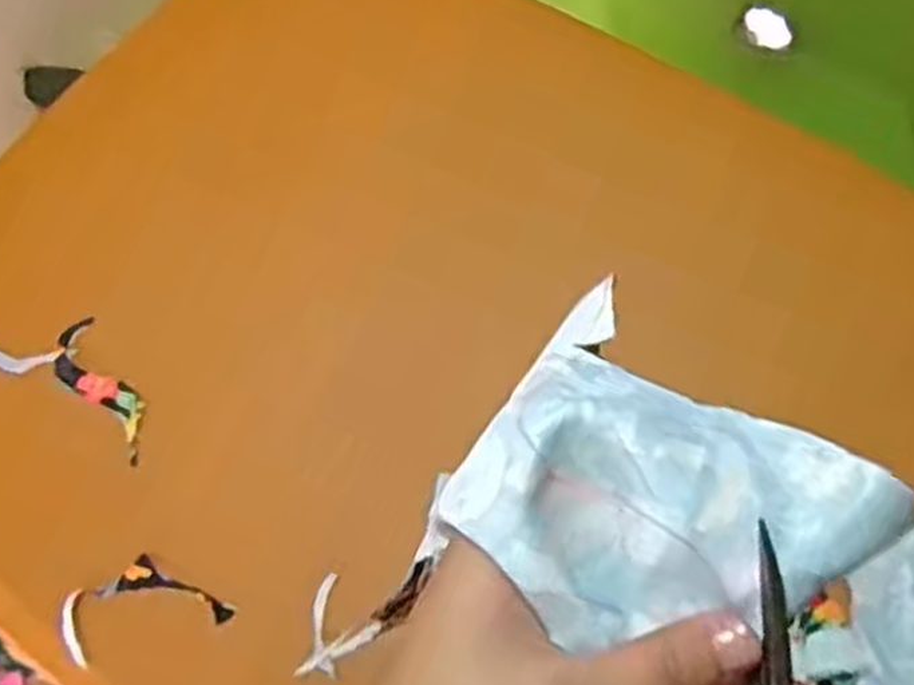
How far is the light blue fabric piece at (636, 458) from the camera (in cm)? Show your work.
Opposite edges: (569, 315), (885, 550)
Actual size ≈ 10.4 cm
Size in the image = √((885 − 569)² + (550 − 315)²) = 394 px
Focal length ≈ 1070 px
Distance = focal length × actual size ÷ size in the image = 1070 × 10.4 ÷ 394 = 28.2 cm
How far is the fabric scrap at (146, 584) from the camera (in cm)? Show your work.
Opposite edges: (66, 654), (231, 603)
Actual size ≈ 8.9 cm
Size in the image = √((231 − 66)² + (654 − 603)²) = 173 px
Distance = focal length × actual size ÷ size in the image = 1070 × 8.9 ÷ 173 = 55.0 cm
